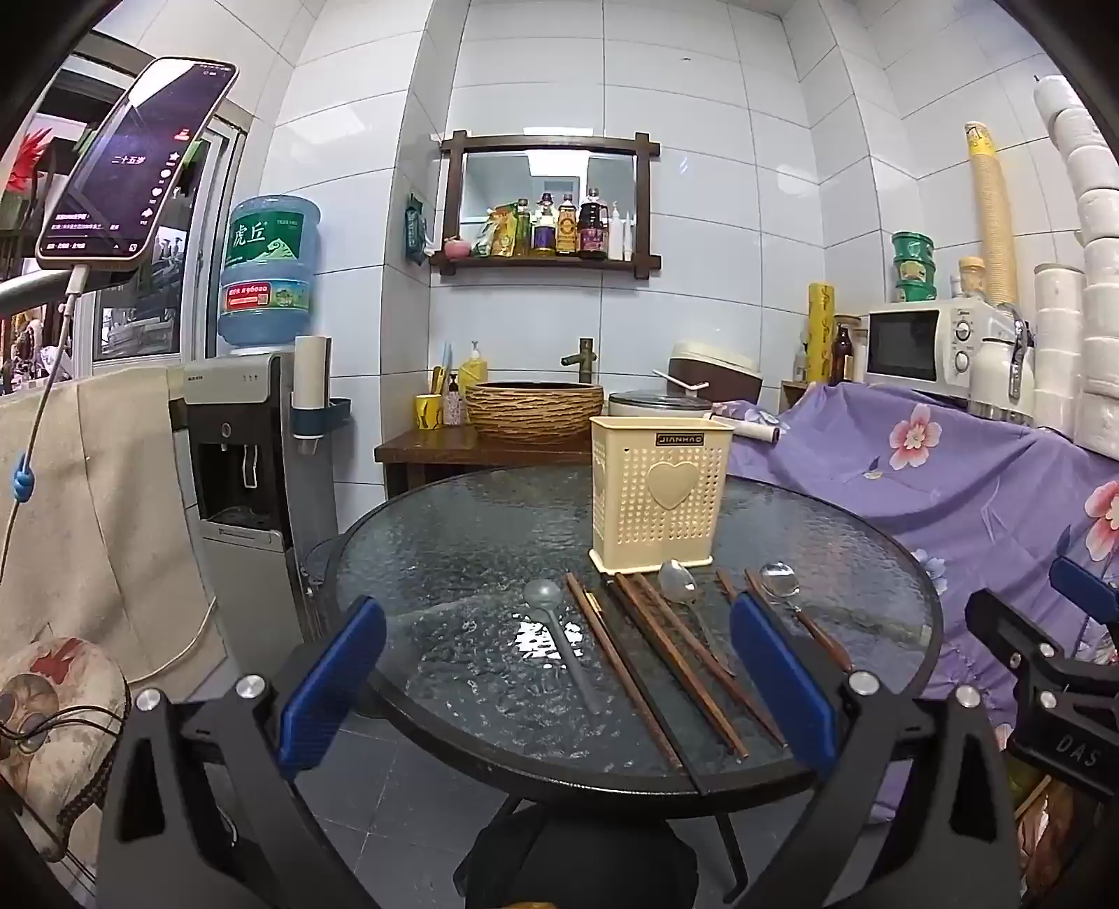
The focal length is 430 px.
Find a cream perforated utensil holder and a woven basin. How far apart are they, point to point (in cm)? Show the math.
Cream perforated utensil holder: pixel (658, 468), depth ≈ 41.4 cm
Woven basin: pixel (518, 412), depth ≈ 104.9 cm
Difference across the image ≈ 24.5 cm
Depth difference = 104.9 − 41.4 = 63.5 cm
Total distance = √(difference across the image² + depth difference²) = √(24.5² + 63.5²) = 68.1 cm
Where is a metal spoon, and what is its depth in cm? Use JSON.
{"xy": [542, 594], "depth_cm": 38.2}
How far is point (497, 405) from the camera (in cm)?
105.6
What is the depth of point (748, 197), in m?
1.264
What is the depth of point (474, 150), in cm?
122.2
